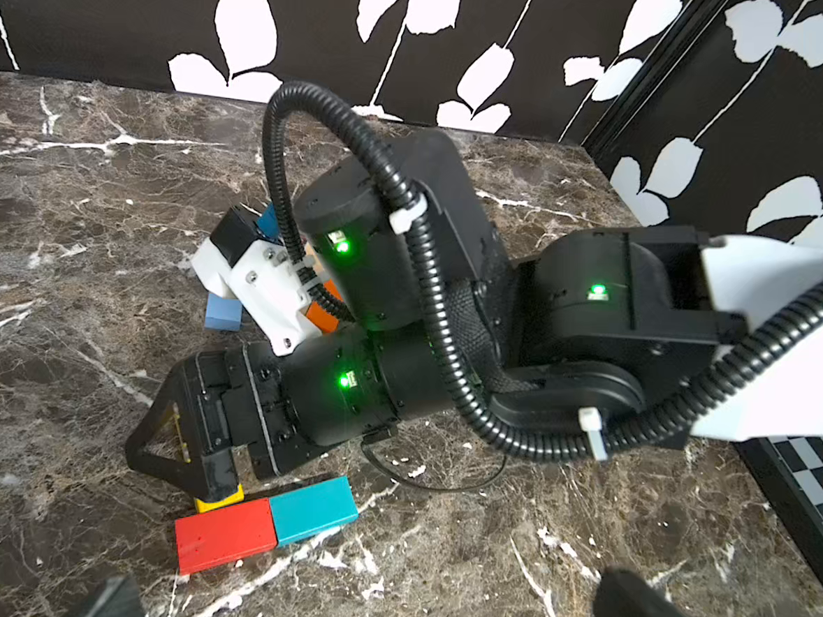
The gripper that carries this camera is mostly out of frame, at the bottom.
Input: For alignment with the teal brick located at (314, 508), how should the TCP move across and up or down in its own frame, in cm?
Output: 3.2 left, 16.5 down
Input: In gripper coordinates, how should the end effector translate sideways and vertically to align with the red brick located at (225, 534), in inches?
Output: 3.4 left, 6.2 down
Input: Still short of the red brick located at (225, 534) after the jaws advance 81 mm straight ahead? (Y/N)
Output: Y
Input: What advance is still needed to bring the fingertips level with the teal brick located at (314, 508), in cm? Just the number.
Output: 17.5
